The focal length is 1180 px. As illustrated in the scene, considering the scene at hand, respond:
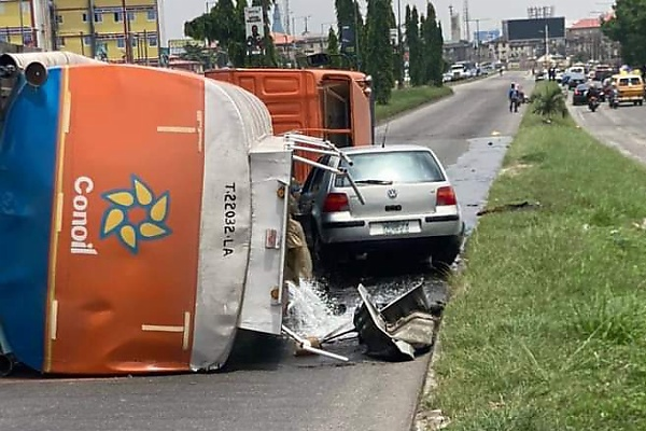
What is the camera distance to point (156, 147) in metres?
8.61

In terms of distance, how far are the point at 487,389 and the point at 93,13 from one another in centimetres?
3127

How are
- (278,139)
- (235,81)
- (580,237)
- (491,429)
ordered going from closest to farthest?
(491,429) < (278,139) < (580,237) < (235,81)

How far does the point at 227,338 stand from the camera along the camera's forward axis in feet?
28.6

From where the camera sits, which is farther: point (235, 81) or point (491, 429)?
point (235, 81)

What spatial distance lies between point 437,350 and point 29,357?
9.90 feet

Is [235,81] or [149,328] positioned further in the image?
[235,81]

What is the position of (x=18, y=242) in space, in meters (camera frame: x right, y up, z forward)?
(-2.21, -0.20, 8.55)

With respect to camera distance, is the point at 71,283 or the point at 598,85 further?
the point at 598,85

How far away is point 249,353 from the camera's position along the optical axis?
31.7 feet

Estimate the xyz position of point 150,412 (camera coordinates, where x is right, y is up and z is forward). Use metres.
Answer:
(-1.12, -1.27, 7.60)

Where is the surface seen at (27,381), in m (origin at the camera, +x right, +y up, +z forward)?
(-2.18, -1.23, 8.70)

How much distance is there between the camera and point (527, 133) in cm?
3906

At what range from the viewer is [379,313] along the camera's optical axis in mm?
9945

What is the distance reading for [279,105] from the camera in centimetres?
1872

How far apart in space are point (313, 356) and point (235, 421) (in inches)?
84.7

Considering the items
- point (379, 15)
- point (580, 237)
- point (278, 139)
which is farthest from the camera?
point (379, 15)

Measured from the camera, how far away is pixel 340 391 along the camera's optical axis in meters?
8.16

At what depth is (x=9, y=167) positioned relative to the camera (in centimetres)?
855

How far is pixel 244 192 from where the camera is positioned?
876cm

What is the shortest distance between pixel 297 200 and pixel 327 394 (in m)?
6.21

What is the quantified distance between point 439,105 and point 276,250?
71.0 m

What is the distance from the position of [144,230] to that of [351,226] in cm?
496
